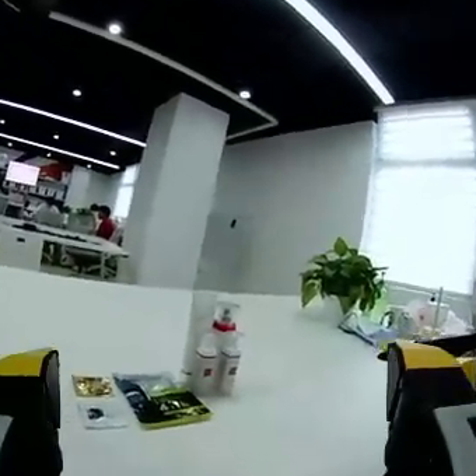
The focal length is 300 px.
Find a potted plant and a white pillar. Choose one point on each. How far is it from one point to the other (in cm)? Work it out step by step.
Potted plant: pixel (342, 275), depth ≈ 112.0 cm
White pillar: pixel (174, 191), depth ≈ 307.9 cm
Gap across the image ≈ 109.5 cm
Depth gap = 307.9 - 112.0 = 195.9 cm
Distance = sqrt(gap across the image^2 + depth gap^2) = sqrt(109.5^2 + 195.9^2) = 224.4 cm
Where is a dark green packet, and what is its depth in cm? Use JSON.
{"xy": [164, 403], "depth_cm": 38.9}
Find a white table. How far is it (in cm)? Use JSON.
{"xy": [80, 310], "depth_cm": 74.0}
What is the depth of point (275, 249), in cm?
327.9
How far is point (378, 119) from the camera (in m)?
2.713
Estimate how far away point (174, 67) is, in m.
2.765
